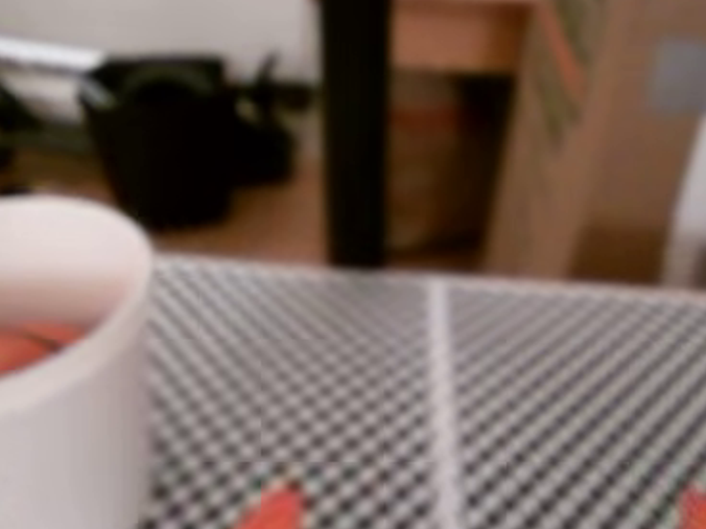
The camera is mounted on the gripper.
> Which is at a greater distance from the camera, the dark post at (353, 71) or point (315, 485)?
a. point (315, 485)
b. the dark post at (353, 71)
b.
